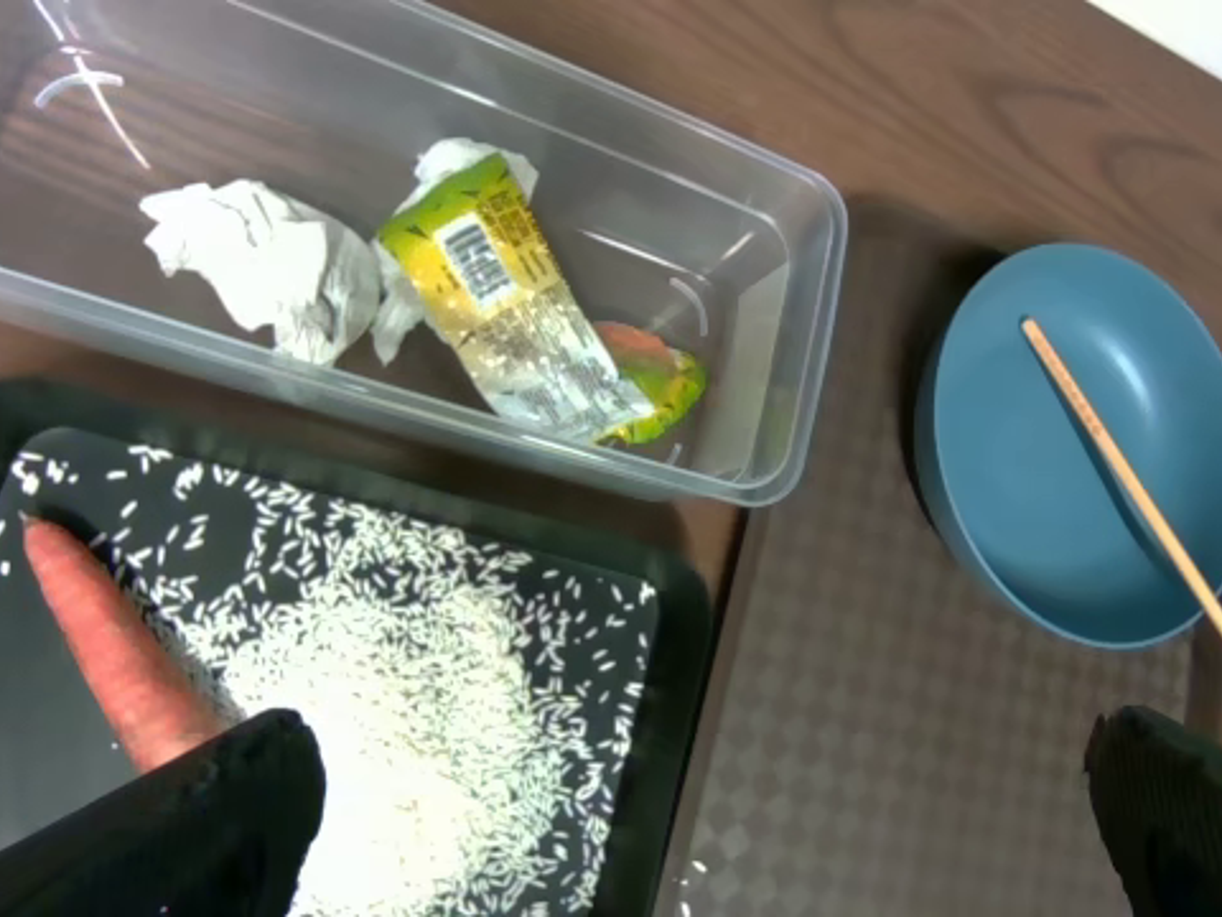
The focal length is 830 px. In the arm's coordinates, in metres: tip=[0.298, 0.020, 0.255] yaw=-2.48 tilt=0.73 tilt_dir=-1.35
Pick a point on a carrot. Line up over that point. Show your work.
Carrot: pixel (161, 714)
Going straight down, the gripper lands at: (468, 655)
Error right in the image ≈ -0.102 m
Error up in the image ≈ -0.019 m
Image right, in the arm's axes = (cos(yaw), sin(yaw)) = (cos(-2.48), sin(-2.48)) = (-0.789, -0.614)
Image up, in the arm's axes = (-sin(yaw), cos(yaw)) = (0.614, -0.789)
Move = error right × image right + error up × image up = -0.102 × (-0.789, -0.614) + (-0.019) × (0.614, -0.789) = (0.069, 0.078) m
New position = tip + move = (0.298, 0.020) + (0.069, 0.078) = (0.367, 0.098) m
Length of the move = √(0.069² + 0.078²) = 0.104 m
Lined up to begin with (within 0.02 m)? 0.104 ≥ 0.02, so no
